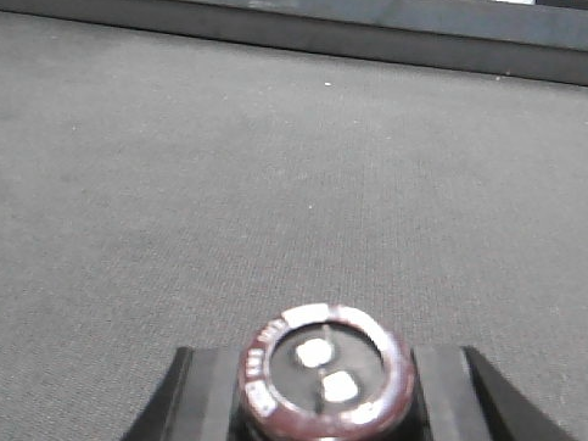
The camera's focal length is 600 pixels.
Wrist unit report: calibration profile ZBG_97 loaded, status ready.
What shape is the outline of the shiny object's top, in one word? Round
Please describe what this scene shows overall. A glossy dark maroon object sits between two gripper fingers at the bottom of the view. Behind it is a broad, mostly empty grey surface, with a darker raised edge running along the far side.
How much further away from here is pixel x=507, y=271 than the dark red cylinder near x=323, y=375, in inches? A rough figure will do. 11 inches.
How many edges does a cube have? Twelve edges
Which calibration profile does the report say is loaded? ZBG_97
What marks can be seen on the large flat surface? A few small pale specks
